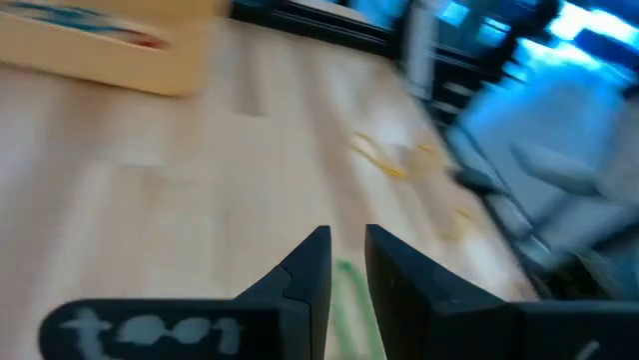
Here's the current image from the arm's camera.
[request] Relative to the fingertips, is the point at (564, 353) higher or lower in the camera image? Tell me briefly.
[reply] The point at (564, 353) is lower in the camera image.
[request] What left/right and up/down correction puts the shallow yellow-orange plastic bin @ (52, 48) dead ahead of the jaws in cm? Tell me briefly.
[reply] 21.8 cm left and 6.9 cm up, roughly.
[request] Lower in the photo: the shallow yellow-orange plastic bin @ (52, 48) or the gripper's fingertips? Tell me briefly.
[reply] The gripper's fingertips are lower in the photo.
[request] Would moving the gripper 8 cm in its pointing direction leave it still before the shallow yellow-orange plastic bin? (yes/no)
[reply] Yes.
